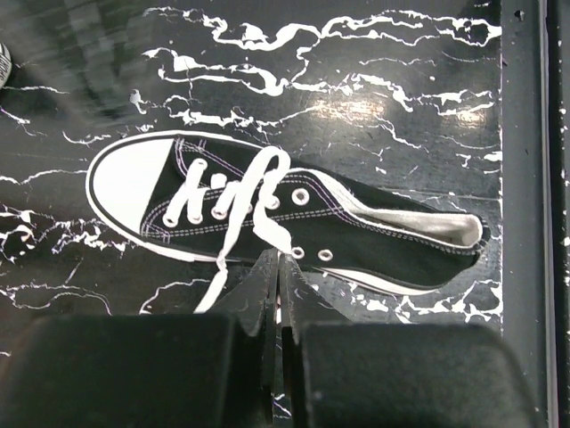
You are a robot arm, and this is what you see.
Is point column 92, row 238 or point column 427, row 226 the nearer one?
point column 427, row 226
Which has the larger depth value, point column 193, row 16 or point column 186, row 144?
point column 193, row 16
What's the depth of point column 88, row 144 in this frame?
27.4 centimetres
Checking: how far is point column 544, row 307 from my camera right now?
25.1 centimetres
